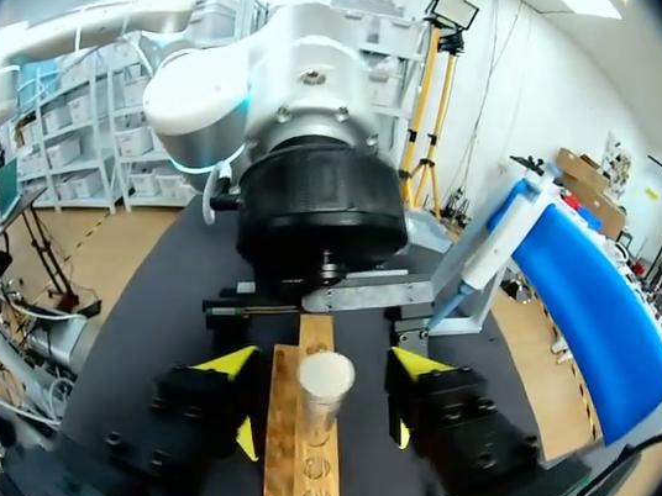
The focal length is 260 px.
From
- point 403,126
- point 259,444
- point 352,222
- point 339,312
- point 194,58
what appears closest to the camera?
point 352,222

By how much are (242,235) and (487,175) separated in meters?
2.90

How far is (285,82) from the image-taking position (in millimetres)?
140

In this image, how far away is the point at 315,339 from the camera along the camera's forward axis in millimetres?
257

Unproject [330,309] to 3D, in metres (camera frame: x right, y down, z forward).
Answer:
(0.000, 0.031, 0.130)

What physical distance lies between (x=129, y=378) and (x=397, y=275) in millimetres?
366

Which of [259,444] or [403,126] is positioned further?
[403,126]

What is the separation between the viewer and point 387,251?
0.342 feet

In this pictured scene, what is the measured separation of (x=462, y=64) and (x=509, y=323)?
2.16 meters

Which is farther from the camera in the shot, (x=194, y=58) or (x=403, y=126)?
(x=403, y=126)

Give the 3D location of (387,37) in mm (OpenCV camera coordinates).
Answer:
(362, -1338, 1224)

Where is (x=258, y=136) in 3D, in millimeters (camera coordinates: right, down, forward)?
(-46, -72, 152)

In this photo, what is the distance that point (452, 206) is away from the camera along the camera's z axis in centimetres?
246.6

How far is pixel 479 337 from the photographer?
0.38m

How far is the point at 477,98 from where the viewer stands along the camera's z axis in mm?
1847

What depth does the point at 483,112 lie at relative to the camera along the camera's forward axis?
1.94 m

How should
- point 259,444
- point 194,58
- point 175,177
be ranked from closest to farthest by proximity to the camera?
point 194,58 < point 259,444 < point 175,177

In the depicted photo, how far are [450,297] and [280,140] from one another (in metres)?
0.23

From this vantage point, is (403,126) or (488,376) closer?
(488,376)

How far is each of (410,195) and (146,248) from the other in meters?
1.92

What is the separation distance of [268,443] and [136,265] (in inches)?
67.35

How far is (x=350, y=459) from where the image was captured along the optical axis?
21.9 centimetres

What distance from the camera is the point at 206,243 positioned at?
496mm
